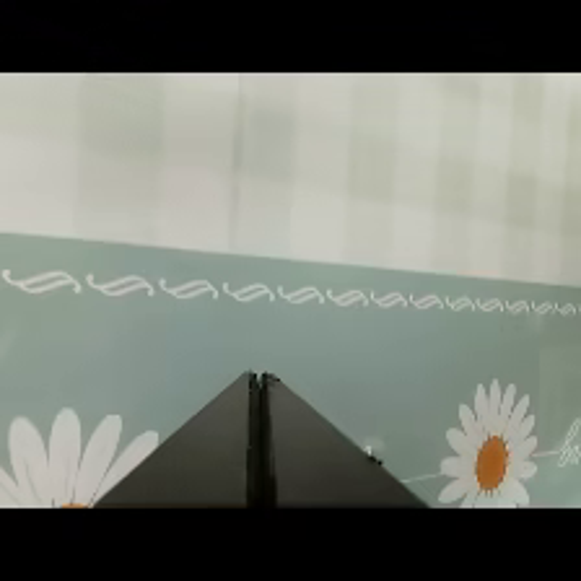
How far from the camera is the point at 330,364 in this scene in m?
0.36

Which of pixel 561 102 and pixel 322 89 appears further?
pixel 561 102

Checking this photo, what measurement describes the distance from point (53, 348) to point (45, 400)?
22 mm

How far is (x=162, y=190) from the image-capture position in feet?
0.94

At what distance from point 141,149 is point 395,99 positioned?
0.17 m

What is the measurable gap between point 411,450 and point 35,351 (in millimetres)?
247

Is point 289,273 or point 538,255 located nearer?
point 289,273

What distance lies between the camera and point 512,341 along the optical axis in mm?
459

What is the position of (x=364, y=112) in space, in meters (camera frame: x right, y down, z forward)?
(0.054, -0.109, 0.360)

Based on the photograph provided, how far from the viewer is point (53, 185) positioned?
0.26 metres

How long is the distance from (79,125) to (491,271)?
0.30 m

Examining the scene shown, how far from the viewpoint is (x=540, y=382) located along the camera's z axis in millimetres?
485

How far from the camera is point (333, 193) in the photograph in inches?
13.77

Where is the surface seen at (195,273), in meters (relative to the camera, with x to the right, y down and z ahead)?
(-0.036, -0.013, 0.301)

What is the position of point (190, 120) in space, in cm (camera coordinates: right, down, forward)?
(-3.8, -8.5, 29.5)

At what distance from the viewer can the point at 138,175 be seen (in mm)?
281

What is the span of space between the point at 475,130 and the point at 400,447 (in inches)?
8.55

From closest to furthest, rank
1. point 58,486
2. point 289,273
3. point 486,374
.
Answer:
point 58,486 < point 289,273 < point 486,374

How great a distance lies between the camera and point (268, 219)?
0.32m

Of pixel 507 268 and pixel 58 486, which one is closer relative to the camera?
pixel 58 486

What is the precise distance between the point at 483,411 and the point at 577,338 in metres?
0.13

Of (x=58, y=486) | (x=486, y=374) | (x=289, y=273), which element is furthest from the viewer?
(x=486, y=374)

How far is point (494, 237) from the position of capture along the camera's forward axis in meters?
0.44
